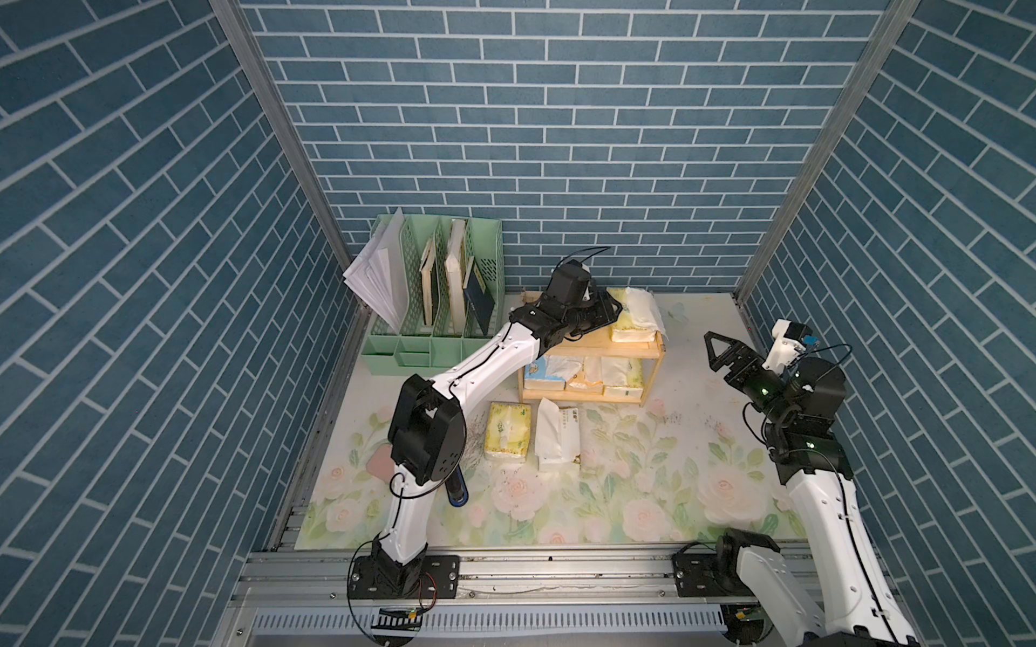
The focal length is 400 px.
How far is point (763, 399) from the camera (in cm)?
63.3
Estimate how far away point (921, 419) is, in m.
0.69
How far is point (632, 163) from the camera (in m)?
0.95
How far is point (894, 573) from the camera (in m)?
0.75
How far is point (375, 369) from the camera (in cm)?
105.3
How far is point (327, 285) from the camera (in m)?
1.07
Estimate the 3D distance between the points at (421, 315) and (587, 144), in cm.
63.4
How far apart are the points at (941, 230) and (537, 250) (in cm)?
83.5
